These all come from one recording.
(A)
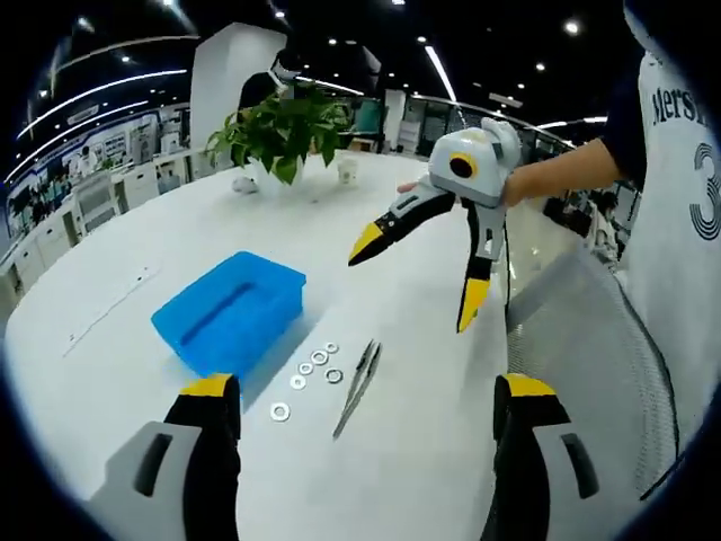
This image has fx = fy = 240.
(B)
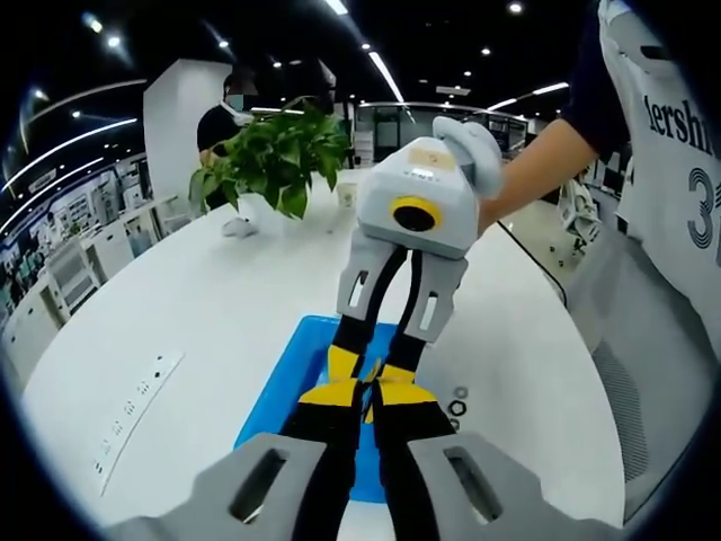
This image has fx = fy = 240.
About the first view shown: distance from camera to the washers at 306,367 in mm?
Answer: 234 mm
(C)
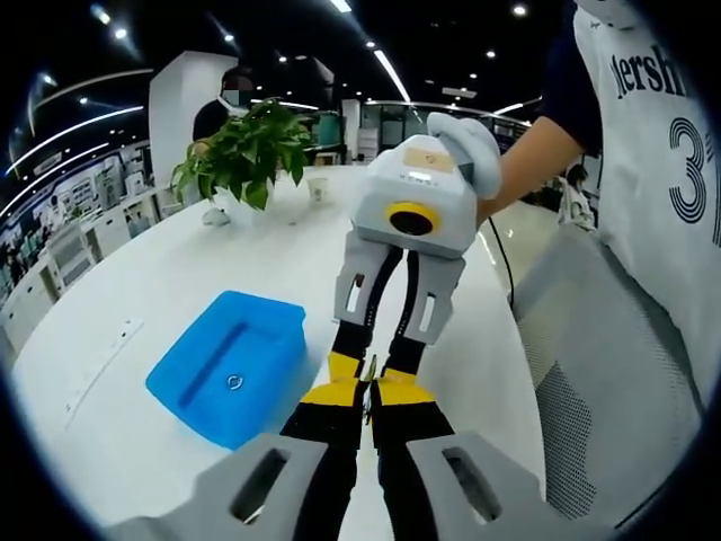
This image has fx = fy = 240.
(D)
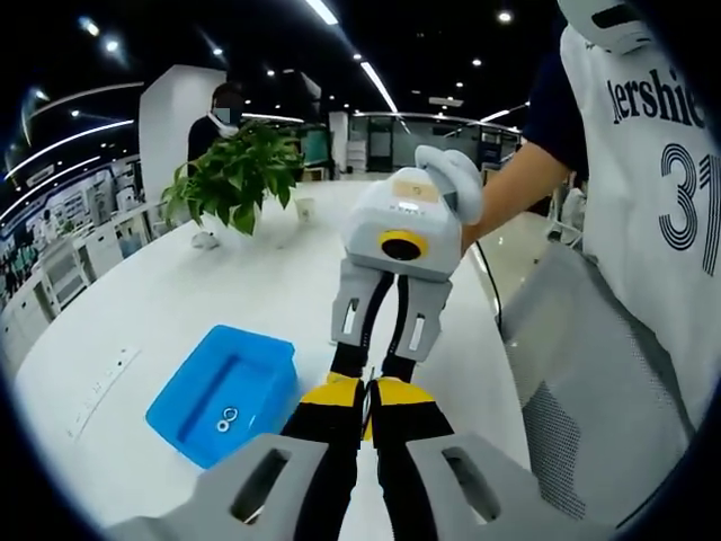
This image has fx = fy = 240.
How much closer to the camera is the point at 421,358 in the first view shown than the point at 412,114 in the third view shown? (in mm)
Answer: 4814 mm
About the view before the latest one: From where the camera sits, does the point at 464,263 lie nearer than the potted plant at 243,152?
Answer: yes
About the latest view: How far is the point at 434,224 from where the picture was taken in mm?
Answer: 118 mm
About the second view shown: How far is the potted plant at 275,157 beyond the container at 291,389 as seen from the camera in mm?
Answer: 208 mm
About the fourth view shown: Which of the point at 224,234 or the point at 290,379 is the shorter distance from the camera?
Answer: the point at 290,379
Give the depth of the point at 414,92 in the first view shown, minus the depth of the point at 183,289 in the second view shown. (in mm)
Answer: 4403 mm
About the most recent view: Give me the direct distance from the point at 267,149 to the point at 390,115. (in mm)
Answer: 6110 mm
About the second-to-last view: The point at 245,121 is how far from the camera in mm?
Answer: 466 mm
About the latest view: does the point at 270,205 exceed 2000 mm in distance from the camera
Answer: no
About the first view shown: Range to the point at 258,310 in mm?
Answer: 288 mm
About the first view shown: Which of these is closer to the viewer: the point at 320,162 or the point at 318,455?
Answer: the point at 318,455
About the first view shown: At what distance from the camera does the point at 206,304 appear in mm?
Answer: 261 mm
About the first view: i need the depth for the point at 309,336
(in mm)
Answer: 270 mm
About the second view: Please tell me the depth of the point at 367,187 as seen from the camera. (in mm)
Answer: 119 mm
